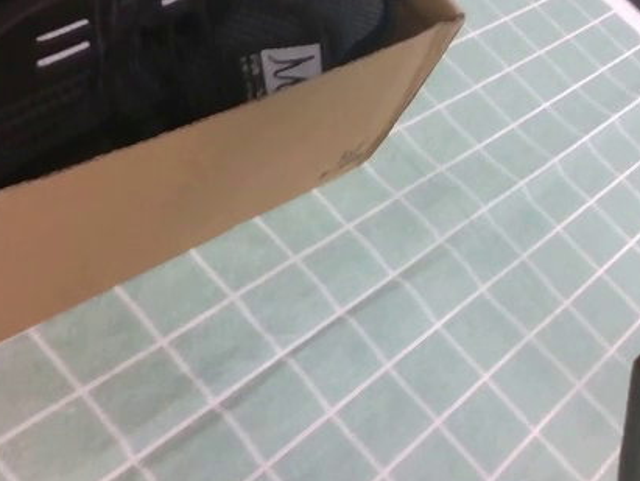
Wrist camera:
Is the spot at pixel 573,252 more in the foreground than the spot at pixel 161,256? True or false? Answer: False.
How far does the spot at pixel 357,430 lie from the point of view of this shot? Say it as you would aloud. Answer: Eighteen inches.
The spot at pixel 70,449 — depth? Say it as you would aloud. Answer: Sixteen inches.
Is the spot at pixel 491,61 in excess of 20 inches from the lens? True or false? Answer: True.
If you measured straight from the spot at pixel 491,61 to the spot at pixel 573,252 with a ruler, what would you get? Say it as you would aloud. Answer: Six inches.
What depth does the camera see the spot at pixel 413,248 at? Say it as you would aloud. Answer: Twenty-one inches.
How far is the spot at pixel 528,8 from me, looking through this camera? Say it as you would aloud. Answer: Twenty-nine inches.
